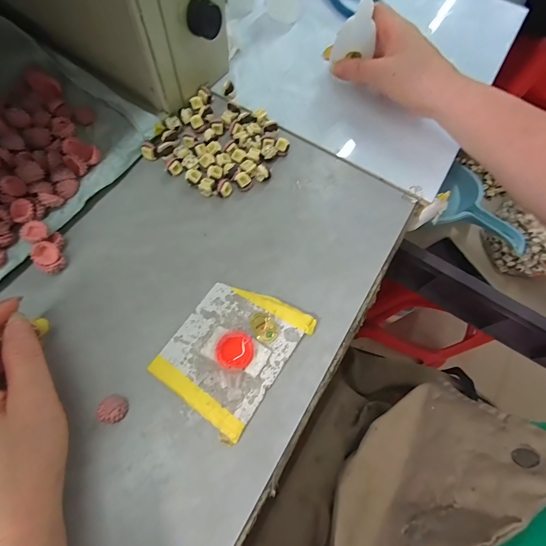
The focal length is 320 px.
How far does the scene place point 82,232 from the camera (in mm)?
297

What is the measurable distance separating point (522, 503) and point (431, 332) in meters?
0.99

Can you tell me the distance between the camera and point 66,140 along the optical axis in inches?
12.01

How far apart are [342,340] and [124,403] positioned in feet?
0.60

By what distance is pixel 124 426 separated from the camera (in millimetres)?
240

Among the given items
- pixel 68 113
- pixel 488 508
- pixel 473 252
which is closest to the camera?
pixel 488 508

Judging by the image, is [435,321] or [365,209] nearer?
[365,209]

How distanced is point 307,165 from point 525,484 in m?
0.30

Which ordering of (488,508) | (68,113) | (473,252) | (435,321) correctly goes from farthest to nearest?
(435,321) → (473,252) → (68,113) → (488,508)

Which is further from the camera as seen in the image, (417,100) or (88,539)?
(417,100)

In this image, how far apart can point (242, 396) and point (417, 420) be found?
17.0 centimetres

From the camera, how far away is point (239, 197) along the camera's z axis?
320mm

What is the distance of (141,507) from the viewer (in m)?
0.22

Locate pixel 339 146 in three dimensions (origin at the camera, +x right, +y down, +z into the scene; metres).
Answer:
(0.077, -0.146, 0.366)

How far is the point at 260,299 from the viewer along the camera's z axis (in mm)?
281

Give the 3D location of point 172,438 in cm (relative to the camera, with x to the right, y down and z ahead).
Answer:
(-7.6, 12.5, 24.0)

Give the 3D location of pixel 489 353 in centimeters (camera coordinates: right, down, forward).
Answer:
(61.3, 22.8, 90.2)

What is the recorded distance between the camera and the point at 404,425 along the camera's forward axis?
0.30 meters

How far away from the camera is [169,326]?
27.0 centimetres

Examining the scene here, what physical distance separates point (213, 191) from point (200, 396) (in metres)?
0.19

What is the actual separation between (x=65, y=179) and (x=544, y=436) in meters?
0.41

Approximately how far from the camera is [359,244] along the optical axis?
1.009 ft
